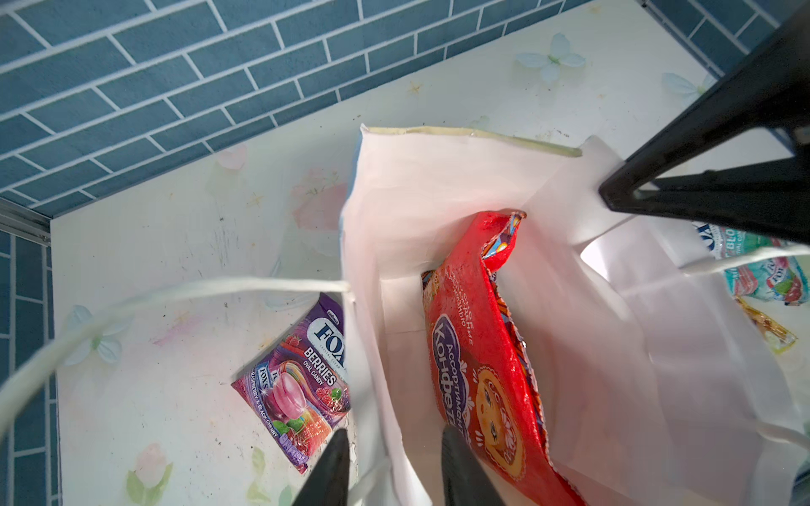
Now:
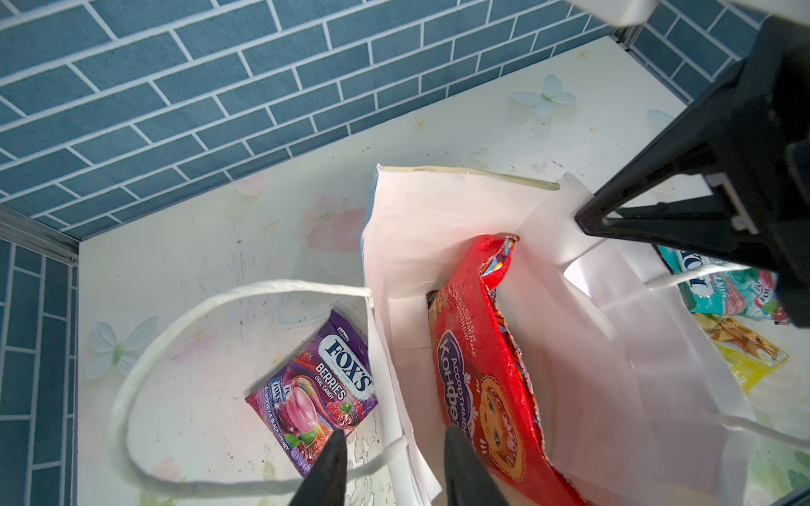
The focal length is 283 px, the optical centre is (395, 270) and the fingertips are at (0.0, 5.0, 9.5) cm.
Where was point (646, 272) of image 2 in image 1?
[683, 255]
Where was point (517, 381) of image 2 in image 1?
[519, 378]
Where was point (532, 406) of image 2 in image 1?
[536, 405]
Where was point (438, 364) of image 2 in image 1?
[433, 348]
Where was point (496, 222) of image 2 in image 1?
[501, 196]
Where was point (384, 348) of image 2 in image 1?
[365, 345]
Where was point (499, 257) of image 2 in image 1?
[503, 236]
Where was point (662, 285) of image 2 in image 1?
[703, 270]
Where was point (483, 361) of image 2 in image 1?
[481, 350]
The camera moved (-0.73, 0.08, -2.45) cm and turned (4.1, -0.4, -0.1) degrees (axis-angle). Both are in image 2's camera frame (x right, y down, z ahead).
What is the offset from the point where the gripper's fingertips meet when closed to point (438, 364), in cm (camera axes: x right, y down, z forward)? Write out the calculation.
Match in image 1: (433, 348)
Lens distortion: small
Corrected for the turn = (433, 348) rotated by (-4.1, 0.4, 0.1) degrees = (436, 370)
Shift in y = 370 - 364 = 6 px, too small to triangulate
Estimated depth ~ 34.5 cm
Right of the camera ~ 5.2 cm
Down from the camera ~ 10.6 cm
Offset = (right, down, depth) - fingertips = (5.2, 10.6, 34.5) - (0.0, 5.0, 9.5) = (5.2, 5.6, 25.0) cm
Between the fingers? no
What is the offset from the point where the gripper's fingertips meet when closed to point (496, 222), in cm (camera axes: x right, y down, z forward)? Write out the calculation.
Match in image 1: (501, 196)
Lens distortion: small
Corrected for the turn = (501, 196) rotated by (-4.1, 0.4, 0.1) degrees = (502, 217)
Shift in x = 502 - 496 = 6 px, too small to triangulate
Estimated depth ~ 22.2 cm
Right of the camera ~ 7.9 cm
Down from the camera ~ -3.6 cm
Offset = (right, down, depth) - fingertips = (7.9, -3.6, 22.2) - (0.0, 5.0, 9.5) = (7.9, -8.6, 12.7) cm
Between the fingers? no
